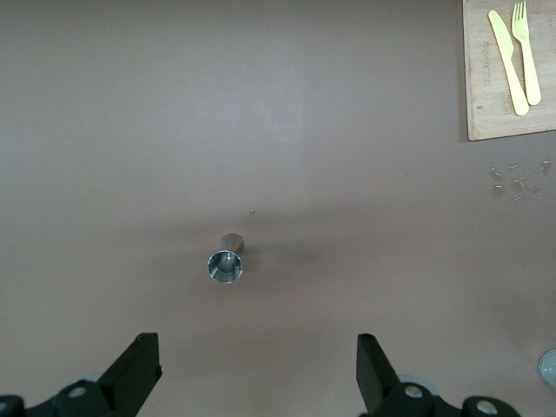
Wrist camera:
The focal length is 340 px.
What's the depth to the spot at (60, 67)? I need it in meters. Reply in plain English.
In this image, the depth of the spot at (60, 67) is roughly 0.508 meters.

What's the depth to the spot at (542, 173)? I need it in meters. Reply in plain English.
In this image, the depth of the spot at (542, 173) is roughly 0.592 meters.

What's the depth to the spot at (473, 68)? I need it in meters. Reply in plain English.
In this image, the depth of the spot at (473, 68) is roughly 0.537 meters.

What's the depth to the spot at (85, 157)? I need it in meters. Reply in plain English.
In this image, the depth of the spot at (85, 157) is roughly 0.533 meters.

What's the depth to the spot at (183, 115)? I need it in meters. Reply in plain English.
In this image, the depth of the spot at (183, 115) is roughly 0.533 meters.

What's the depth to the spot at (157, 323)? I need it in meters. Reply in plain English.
In this image, the depth of the spot at (157, 323) is roughly 0.592 meters.

